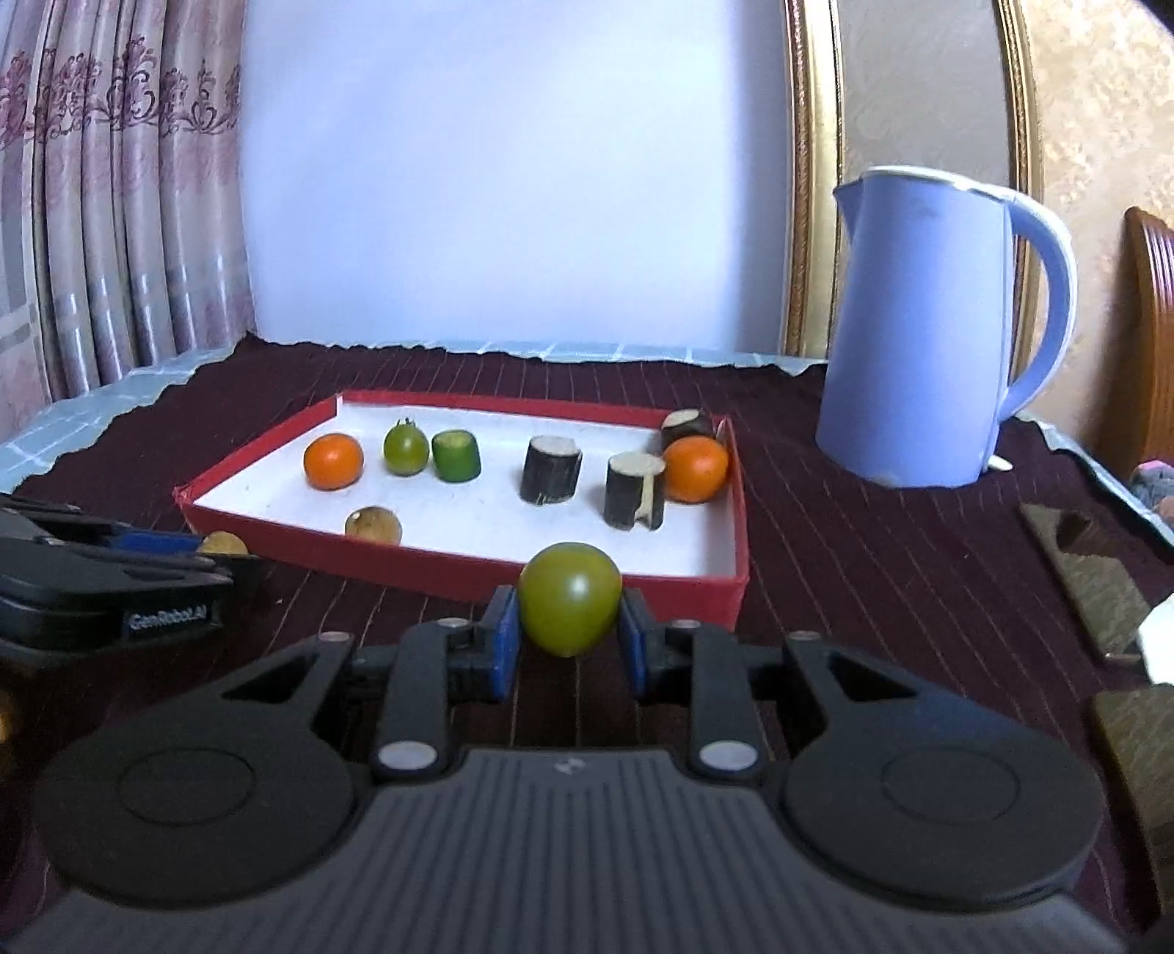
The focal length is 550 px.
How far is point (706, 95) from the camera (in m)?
0.711
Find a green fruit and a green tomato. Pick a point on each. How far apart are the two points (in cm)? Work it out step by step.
Green fruit: pixel (569, 591), depth ~ 13.3 cm
Green tomato: pixel (405, 445), depth ~ 35.5 cm
Gap across the image ~ 11.9 cm
Depth gap = 35.5 - 13.3 = 22.2 cm
Total distance = sqrt(gap across the image**2 + depth gap**2) = sqrt(11.9**2 + 22.2**2) = 25.2 cm
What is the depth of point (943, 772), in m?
0.045
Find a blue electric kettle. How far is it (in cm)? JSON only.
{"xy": [919, 395], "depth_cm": 32.1}
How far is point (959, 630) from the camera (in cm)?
21.0
